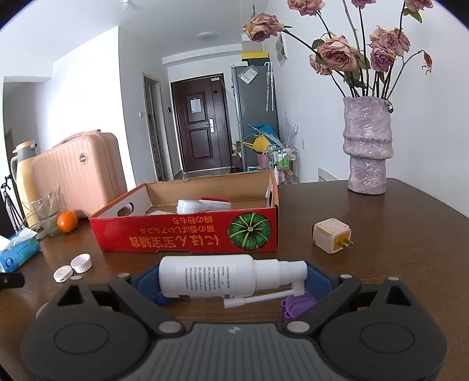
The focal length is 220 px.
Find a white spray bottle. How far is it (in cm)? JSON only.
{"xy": [211, 275], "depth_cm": 11.4}
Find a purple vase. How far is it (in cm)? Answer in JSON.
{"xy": [368, 149], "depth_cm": 41.9}
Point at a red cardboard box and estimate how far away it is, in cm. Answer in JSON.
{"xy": [188, 237], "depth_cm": 31.1}
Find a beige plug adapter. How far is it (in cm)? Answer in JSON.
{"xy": [333, 235], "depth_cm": 26.8}
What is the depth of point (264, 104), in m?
2.699
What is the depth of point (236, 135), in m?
4.498
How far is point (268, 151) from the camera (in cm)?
217.1
